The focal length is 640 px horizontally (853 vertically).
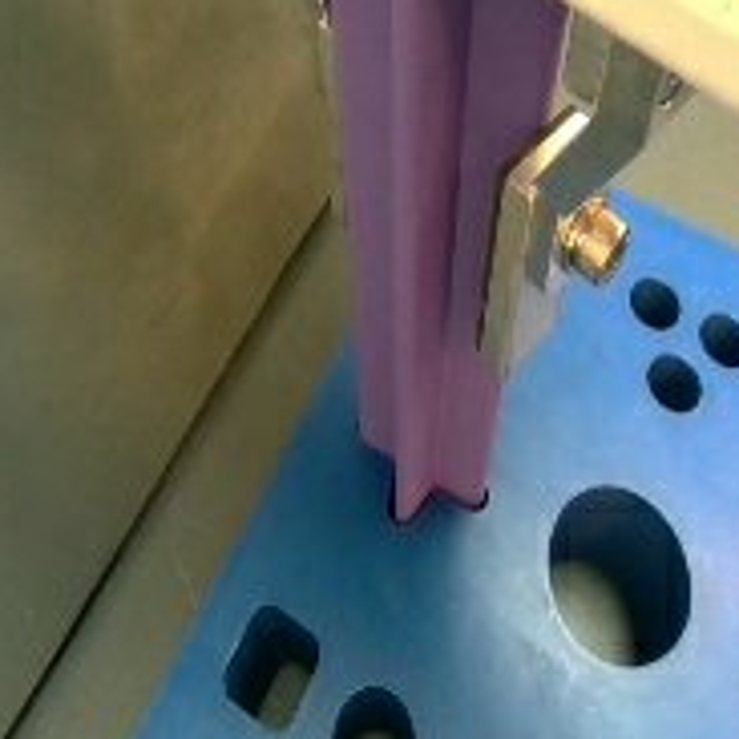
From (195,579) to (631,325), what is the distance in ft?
0.582

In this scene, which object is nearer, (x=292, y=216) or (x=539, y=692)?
(x=539, y=692)

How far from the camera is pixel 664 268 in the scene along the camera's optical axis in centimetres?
23.3

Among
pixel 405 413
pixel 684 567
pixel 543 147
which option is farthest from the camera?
pixel 684 567

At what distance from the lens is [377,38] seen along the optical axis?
110 mm

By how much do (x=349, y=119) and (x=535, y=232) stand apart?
3.9 cm

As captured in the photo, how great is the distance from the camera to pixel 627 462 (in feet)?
0.654

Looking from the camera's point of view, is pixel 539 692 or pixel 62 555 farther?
pixel 62 555

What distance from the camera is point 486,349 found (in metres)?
0.141

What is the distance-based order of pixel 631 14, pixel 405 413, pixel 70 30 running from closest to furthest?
1. pixel 631 14
2. pixel 405 413
3. pixel 70 30

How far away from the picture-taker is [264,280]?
0.291 metres

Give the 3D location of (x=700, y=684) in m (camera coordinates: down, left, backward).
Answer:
(0.066, -0.092, -0.169)

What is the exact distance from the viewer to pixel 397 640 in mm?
178

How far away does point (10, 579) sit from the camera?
0.219 meters

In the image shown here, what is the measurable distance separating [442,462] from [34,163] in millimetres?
165

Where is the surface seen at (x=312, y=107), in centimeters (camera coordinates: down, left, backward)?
(-9.6, 2.7, -31.1)

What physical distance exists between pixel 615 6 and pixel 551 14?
3.4cm

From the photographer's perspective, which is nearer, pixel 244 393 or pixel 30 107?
pixel 30 107

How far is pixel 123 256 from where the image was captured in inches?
9.81

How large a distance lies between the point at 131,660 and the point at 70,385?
7.9 cm

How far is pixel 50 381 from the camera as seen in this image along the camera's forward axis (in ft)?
0.755

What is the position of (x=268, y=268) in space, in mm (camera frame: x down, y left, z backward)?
(-34, 46, -292)

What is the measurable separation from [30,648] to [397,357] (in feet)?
0.535
